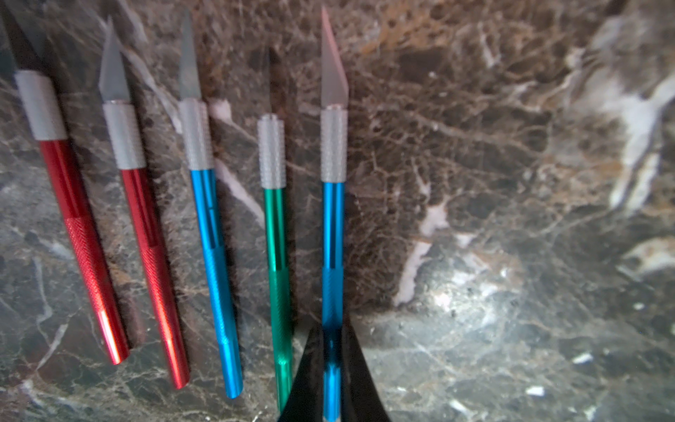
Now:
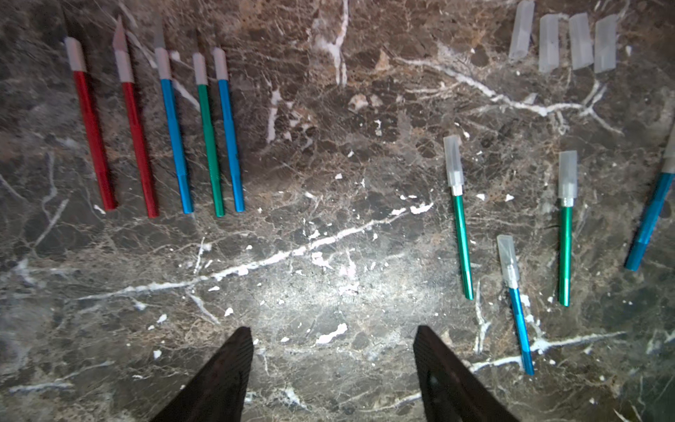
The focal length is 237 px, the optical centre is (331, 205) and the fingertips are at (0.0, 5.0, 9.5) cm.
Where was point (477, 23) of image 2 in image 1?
out of view
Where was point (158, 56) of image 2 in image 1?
[186, 116]
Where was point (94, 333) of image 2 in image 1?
out of view
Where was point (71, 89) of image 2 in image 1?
[46, 168]
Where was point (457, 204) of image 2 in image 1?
out of view
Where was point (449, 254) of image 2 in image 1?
out of view
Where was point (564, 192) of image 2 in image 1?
out of view
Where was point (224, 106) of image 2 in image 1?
[330, 239]
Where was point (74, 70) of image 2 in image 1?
[41, 139]
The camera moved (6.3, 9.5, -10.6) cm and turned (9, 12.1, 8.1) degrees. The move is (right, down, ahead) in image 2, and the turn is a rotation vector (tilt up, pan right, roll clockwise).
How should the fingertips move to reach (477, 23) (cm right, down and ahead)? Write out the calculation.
Same point in image 1: out of view, so can't triangulate
Estimated depth ≈ 19.9 cm
Right of the camera ≈ 12.3 cm
Down from the camera ≈ -14.3 cm
Offset = (right, down, depth) - fingertips = (12.3, -14.3, 19.9) - (0.0, 5.0, 9.5) = (12.3, -19.3, 10.4) cm
Between the fingers? no
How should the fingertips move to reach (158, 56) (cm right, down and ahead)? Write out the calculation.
Same point in image 1: (186, 116)
Lens distortion: small
Corrected for the turn = (186, 116) rotated by (-9, -12.1, -8.1) degrees = (104, 172)
Shift in y = 172 - 56 = 116 px
Pixels from centre = 172 - 205 = -33 px
Depth = (focal length · move down - pixels from centre · move ahead) / shift = (237 · 9.5 - (-33) · (-10.6)) / 116 = (2251.5 - 349.8) / 116 = 1901.7 / 116 = 16.4 cm
Right of the camera ≈ -12.0 cm
Down from the camera ≈ -9.6 cm
Offset = (right, down, depth) - fingertips = (-12.0, -9.6, 16.4) - (0.0, 5.0, 9.5) = (-12.0, -14.6, 6.9) cm
Between the fingers? no
